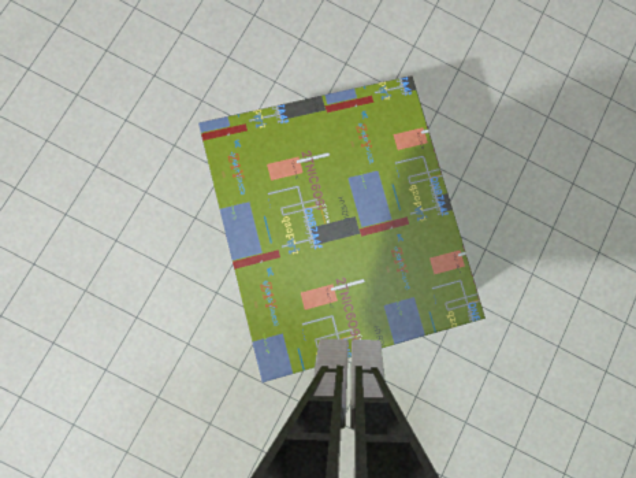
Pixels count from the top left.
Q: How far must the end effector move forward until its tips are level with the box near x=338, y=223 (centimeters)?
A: ~6.3 cm
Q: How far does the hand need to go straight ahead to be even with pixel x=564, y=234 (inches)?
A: ~6.0 in
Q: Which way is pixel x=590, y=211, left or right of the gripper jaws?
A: Right
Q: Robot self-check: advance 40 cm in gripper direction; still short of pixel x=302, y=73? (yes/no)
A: No
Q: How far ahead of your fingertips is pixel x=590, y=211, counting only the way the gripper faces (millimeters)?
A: ~161 mm
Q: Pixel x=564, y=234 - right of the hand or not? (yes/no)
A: Yes
